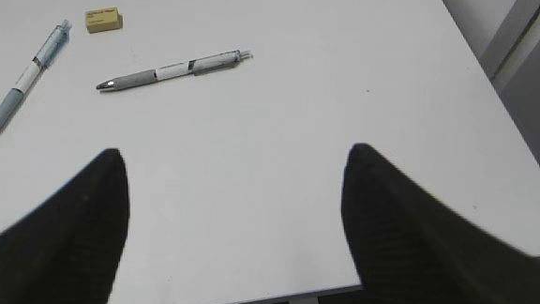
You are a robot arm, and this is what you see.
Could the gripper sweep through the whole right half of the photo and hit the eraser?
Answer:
no
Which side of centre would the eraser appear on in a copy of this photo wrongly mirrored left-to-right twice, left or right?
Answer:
left
